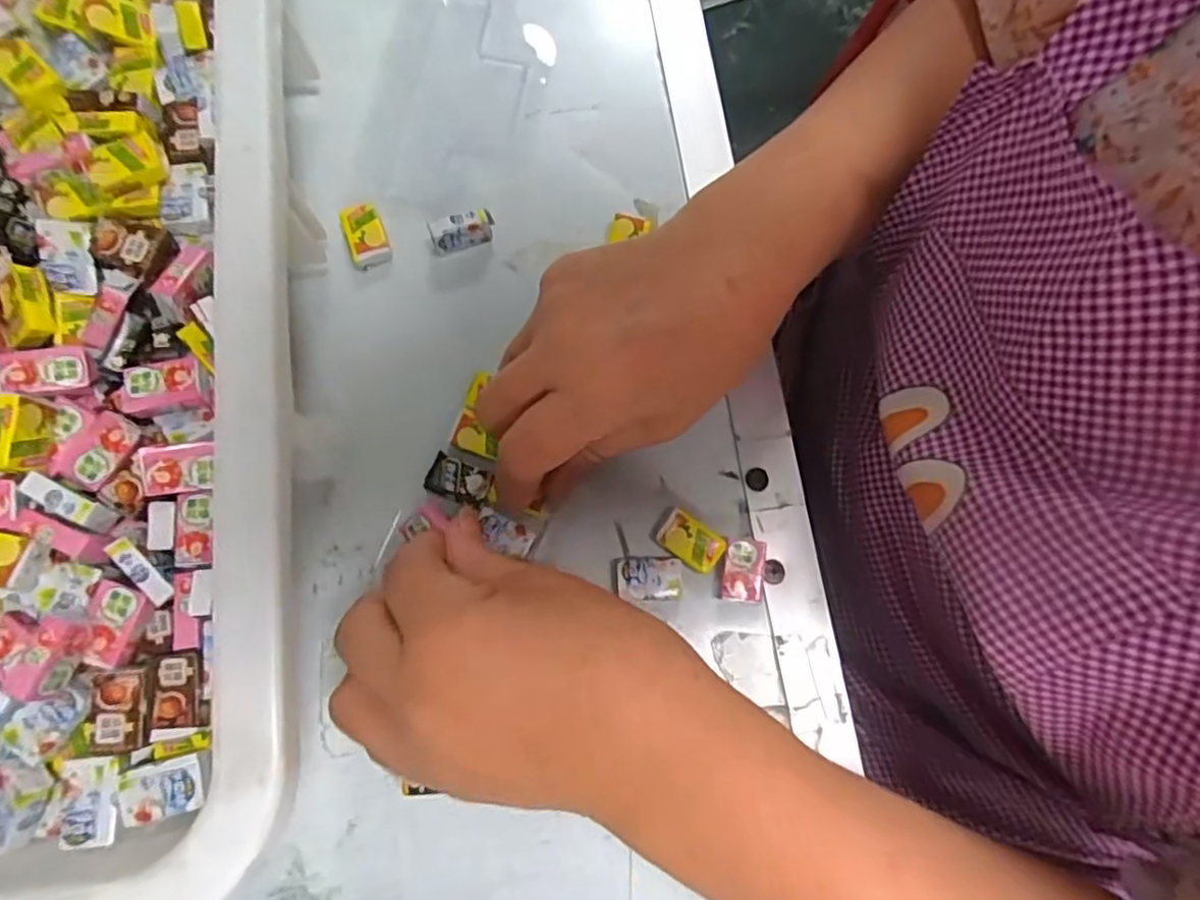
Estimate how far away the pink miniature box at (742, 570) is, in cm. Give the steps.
Endpoints: (742, 538), (742, 602)
True span ≈ 2.6 cm
Span in the image = 602 − 538 = 64 px
Focal length ≈ 670 px
Distance from the camera = focal length × true span ÷ span in the image = 670 × 2.6 ÷ 64 = 27.2 cm
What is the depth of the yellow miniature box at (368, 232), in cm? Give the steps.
Endpoints: (354, 204), (374, 265)
True span ≈ 2.9 cm
Span in the image = √((374 − 354)² + (265 − 204)²) = 64 px
Distance from the camera = focal length × true span ÷ span in the image = 670 × 2.9 ÷ 64 = 30.4 cm
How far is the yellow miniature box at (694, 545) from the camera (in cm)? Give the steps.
Endpoints: (659, 519), (719, 562)
True span ≈ 3.0 cm
Span in the image = √((719 − 659)² + (562 − 519)²) = 74 px
Distance from the camera = focal length × true span ÷ span in the image = 670 × 3.0 ÷ 74 = 27.2 cm
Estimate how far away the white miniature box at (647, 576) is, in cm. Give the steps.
Endpoints: (614, 579), (681, 579)
True span ≈ 2.7 cm
Span in the image = 681 − 614 = 67 px
Distance from the camera = focal length × true span ÷ span in the image = 670 × 2.7 ÷ 67 = 27.0 cm
